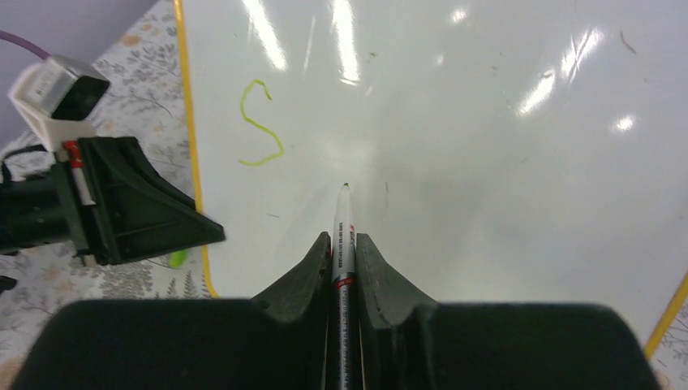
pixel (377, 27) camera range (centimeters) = 20.0
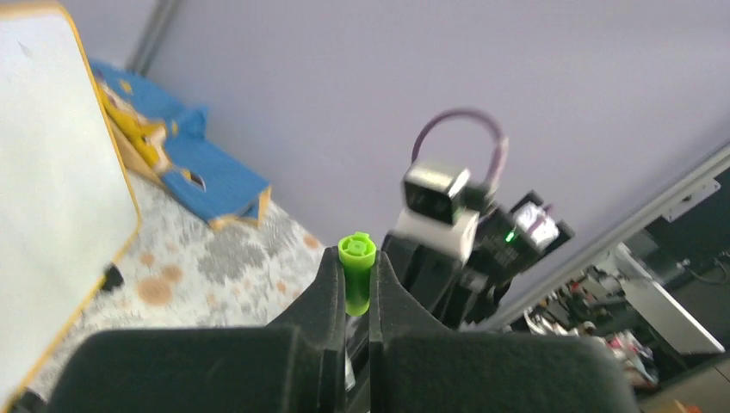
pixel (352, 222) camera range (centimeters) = 87.9
